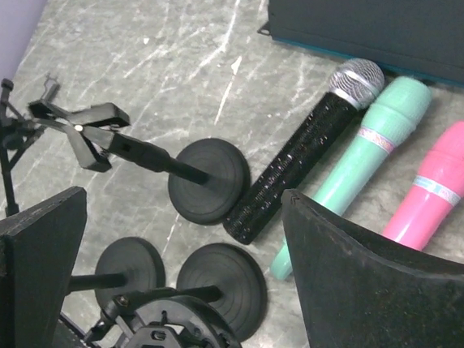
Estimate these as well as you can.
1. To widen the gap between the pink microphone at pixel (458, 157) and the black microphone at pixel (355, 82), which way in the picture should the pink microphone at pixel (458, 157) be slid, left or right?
right
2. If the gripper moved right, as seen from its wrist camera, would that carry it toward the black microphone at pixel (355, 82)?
yes
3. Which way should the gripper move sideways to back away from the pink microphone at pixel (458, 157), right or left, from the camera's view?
left
